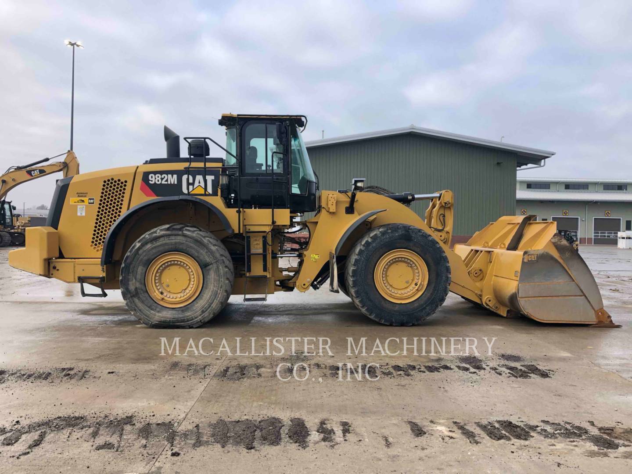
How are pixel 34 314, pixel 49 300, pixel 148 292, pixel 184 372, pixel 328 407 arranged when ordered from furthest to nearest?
1. pixel 49 300
2. pixel 34 314
3. pixel 148 292
4. pixel 184 372
5. pixel 328 407

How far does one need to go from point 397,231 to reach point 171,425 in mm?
3673

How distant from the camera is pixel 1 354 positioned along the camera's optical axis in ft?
13.8

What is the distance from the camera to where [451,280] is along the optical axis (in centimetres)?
569

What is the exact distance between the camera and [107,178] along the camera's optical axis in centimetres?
570

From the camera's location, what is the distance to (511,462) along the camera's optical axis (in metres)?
2.33

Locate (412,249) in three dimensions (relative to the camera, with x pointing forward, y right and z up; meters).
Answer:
(5.52, 1.27, -0.17)

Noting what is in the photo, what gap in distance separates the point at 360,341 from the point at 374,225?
1.81 meters

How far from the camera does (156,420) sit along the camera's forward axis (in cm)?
280

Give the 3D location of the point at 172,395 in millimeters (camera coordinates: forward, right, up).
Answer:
(3215, -1106, -1217)

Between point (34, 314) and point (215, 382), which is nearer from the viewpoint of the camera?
point (215, 382)

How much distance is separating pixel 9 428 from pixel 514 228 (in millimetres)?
6277

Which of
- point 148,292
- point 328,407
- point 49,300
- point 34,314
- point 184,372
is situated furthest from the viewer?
point 49,300

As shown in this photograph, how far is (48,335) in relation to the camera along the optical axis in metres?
5.00

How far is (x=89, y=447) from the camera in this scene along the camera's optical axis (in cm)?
247

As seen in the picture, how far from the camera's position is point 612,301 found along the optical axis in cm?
758

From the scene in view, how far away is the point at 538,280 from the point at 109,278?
18.6 feet

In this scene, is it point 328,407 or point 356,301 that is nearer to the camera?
point 328,407

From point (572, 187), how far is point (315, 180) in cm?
4609

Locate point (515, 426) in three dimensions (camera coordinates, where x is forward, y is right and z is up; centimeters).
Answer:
(275, 132, -125)

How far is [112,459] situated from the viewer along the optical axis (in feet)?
7.68

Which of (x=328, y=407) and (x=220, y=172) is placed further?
(x=220, y=172)

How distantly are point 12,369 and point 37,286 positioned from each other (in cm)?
669
